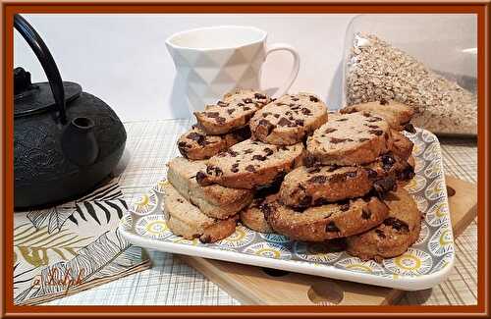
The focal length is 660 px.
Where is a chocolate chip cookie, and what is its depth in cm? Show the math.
Position in the image: (343, 181)
Edges: (280, 192), (413, 169)
Apparent span = √((413 − 280)² + (192 − 169)²) = 135 px
Physical span ≈ 9.1 cm
Distance from the camera = focal length × physical span ÷ apparent span = 660 × 9.1 ÷ 135 = 44.5 cm
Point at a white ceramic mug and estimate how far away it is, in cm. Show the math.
Position in the image: (223, 61)
Edges: (175, 64), (299, 56)
Apparent span = √((299 − 175)² + (64 − 56)²) = 124 px
Physical span ≈ 11.9 cm
Distance from the camera = focal length × physical span ÷ apparent span = 660 × 11.9 ÷ 124 = 63.3 cm
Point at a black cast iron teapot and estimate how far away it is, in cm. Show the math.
Position in the image: (59, 132)
Edges: (22, 17), (73, 197)
Apparent span = √((73 − 22)² + (197 − 17)²) = 187 px
Physical span ≈ 15.6 cm
Distance from the camera = focal length × physical span ÷ apparent span = 660 × 15.6 ÷ 187 = 55.1 cm
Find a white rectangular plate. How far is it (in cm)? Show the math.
Position in the image: (310, 255)
Edges: (131, 240), (449, 232)
Apparent span = √((449 − 131)² + (240 − 232)²) = 318 px
Physical span ≈ 21.9 cm
Distance from the camera = focal length × physical span ÷ apparent span = 660 × 21.9 ÷ 318 = 45.5 cm
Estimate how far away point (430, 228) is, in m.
0.46
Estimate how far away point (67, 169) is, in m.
0.55
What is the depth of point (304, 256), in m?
0.44
